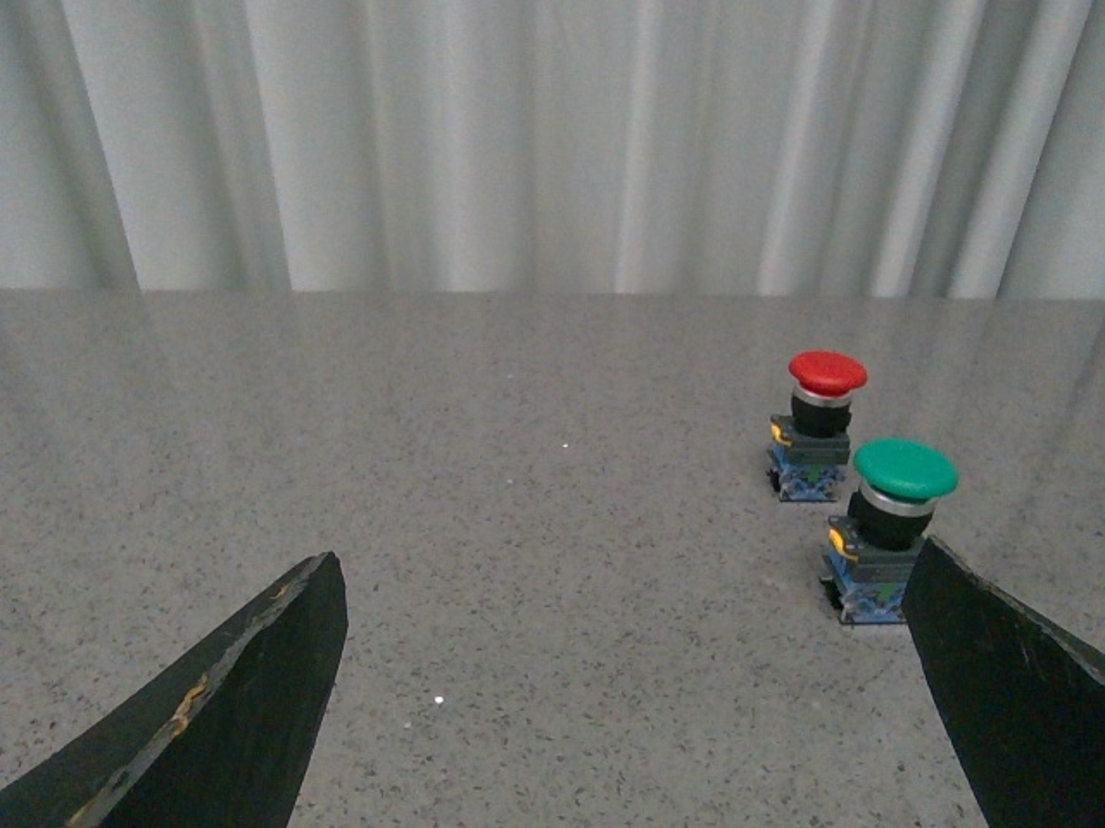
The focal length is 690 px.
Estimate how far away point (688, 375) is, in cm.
51.7
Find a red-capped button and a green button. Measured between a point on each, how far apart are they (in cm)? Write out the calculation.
Red-capped button: pixel (822, 371), depth ≈ 34.5 cm
Green button: pixel (907, 470), depth ≈ 26.9 cm
Difference across the image ≈ 4.5 cm
Depth difference = 34.5 - 26.9 = 7.6 cm
Distance = sqrt(difference across the image^2 + depth difference^2) = sqrt(4.5^2 + 7.6^2) = 8.8 cm
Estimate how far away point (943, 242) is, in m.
0.674
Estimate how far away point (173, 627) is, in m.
0.293
